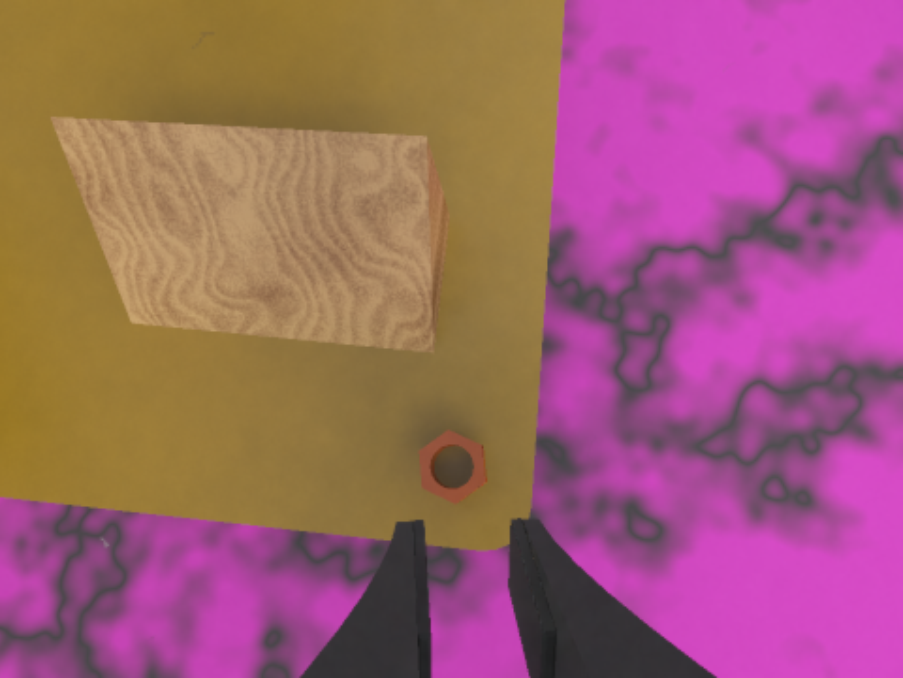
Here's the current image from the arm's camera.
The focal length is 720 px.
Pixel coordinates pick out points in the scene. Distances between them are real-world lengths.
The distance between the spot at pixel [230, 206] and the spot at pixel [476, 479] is 7.2 cm.
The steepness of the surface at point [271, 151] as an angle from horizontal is 52 degrees.
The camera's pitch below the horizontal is 78 degrees.
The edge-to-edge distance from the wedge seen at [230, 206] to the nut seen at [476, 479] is 1.7 cm.
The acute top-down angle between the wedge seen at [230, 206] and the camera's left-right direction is 7 degrees.
